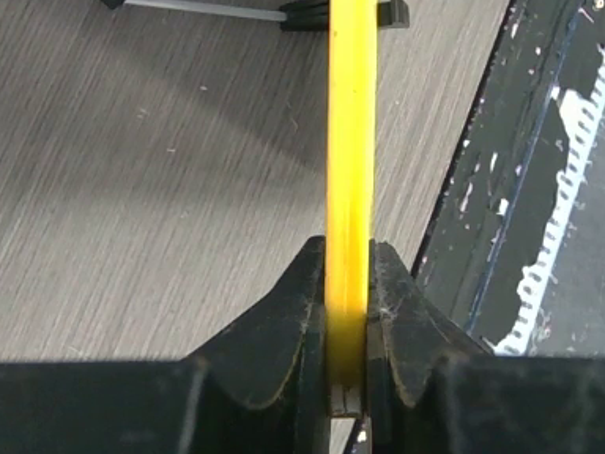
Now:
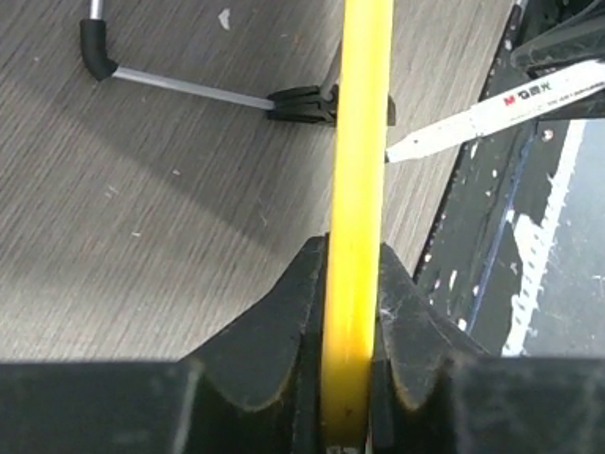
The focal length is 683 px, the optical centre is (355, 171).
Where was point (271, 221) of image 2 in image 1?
[302, 124]
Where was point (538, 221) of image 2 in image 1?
[586, 94]
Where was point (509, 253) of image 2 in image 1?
[554, 130]
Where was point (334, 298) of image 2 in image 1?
moved
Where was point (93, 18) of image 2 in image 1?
out of view
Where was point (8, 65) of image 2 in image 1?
[30, 5]
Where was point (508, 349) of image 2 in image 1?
[552, 223]
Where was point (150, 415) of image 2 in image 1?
on the gripper
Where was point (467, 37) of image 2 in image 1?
out of view
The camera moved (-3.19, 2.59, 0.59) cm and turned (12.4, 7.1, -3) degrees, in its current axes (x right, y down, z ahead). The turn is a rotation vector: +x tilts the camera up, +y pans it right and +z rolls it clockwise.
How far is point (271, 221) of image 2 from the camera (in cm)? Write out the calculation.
Match in image 1: (302, 124)
Lens distortion: small
With the camera's turn undone = (302, 124) rotated by (-12.4, -7.1, 3) degrees = (213, 268)
Shift in x = 213 − 271 = -58 px
Pixels from centre = 213 − 355 = -142 px
Depth = (focal length × move right − pixels from centre × move ahead) / shift = (683 × (-3.19) − (-142) × 0.59) / (-58) = (-2178.77 − (-83.78)) / (-58) = -2094.99 / (-58) = 36.1 cm
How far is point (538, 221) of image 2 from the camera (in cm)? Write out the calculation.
Match in image 1: (586, 94)
Lens distortion: small
With the camera's turn undone = (586, 94) rotated by (-12.4, -7.1, 3) degrees = (495, 252)
Shift in x = 495 − 538 = -43 px
Pixels from centre = 495 − 355 = 140 px
Depth = (focal length × move right − pixels from centre × move ahead) / shift = (683 × (-3.19) − 140 × 0.59) / (-43) = (-2178.77 − 82.6) / (-43) = -2261.37 / (-43) = 52.6 cm
